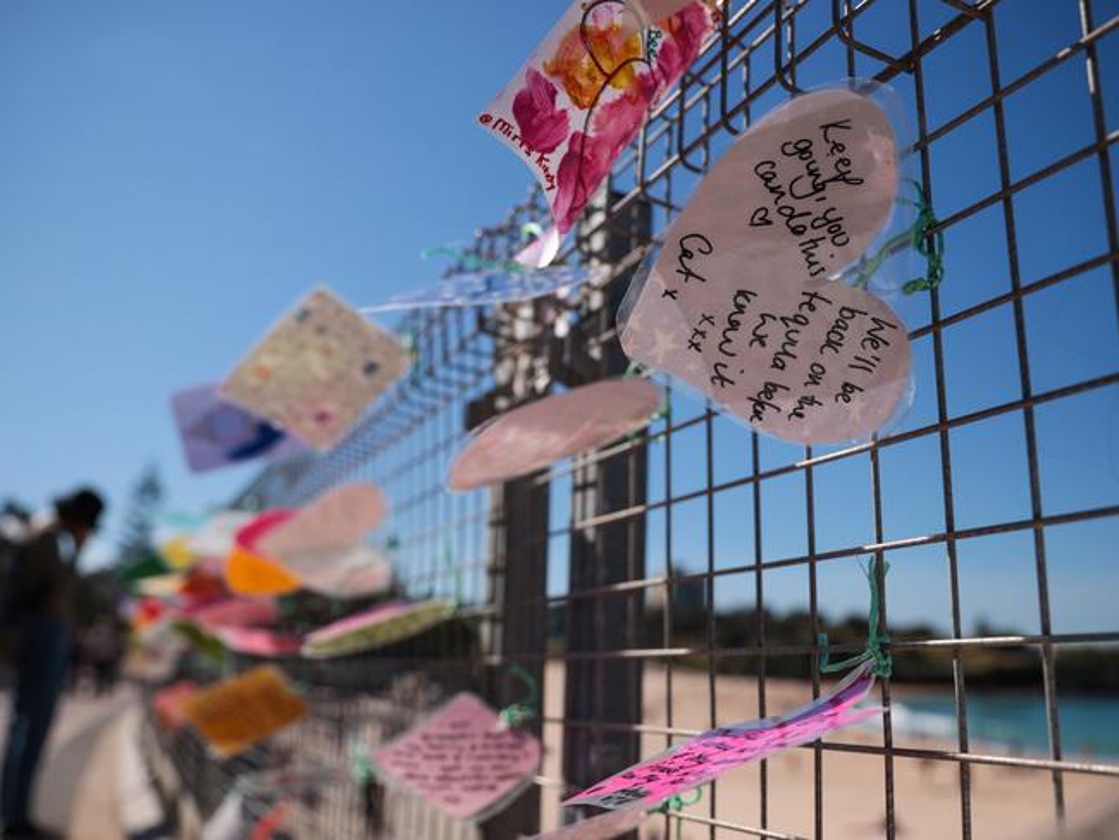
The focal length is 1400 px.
Question: Depth to the spot at (920, 281), please.
Answer: 68.5 centimeters.

Question: Find the distance between the green string tie seen at (871, 634) and the spot at (725, 233).
Answer: 21.0 centimeters.

Question: the depth at the painted paper card seen at (778, 276)?
Answer: 67.8 centimeters.

Question: Tell me how far it is between the spot at (799, 183) and the painted paper card seen at (778, 276).
Answer: 4.5 centimeters.

Question: does the camera sit more than 160 centimeters from the spot at (772, 276)
Answer: Nope.

Question: Estimate the distance from the camera to the green string tie seen at (871, 634).
Answer: 69.3 centimeters.

Question: Determine whether the spot at (799, 183) is located at a distance greater than 100 centimeters from the camera.
Answer: Nope.

